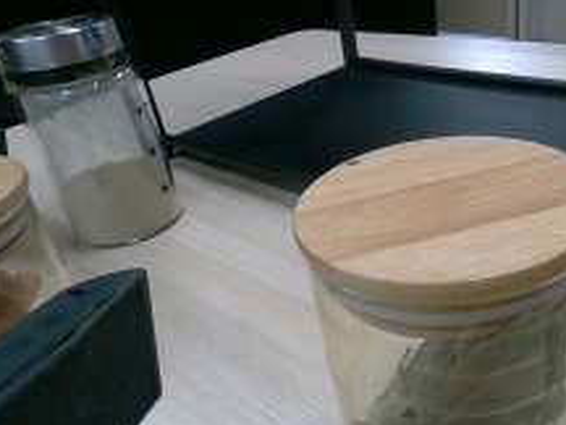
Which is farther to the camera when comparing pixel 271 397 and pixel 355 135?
pixel 355 135

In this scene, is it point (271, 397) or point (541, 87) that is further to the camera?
point (541, 87)

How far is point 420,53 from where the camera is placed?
600mm

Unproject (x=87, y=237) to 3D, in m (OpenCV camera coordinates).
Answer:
(-0.105, 0.014, 0.332)

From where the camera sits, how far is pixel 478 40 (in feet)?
2.019

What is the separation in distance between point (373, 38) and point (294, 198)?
0.434 m

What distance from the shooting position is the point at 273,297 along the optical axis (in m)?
0.255

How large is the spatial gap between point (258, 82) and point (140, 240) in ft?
1.000

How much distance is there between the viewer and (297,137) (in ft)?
1.335

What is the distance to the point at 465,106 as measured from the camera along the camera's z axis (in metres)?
0.408

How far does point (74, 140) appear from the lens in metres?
0.298

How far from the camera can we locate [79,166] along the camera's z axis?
30.5cm

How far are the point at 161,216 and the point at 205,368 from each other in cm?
13.1

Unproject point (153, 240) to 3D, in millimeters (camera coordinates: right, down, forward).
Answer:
(-69, 16, 327)

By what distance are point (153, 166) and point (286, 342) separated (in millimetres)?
142

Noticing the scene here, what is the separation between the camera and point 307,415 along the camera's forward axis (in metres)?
0.190

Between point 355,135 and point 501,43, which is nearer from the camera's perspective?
point 355,135
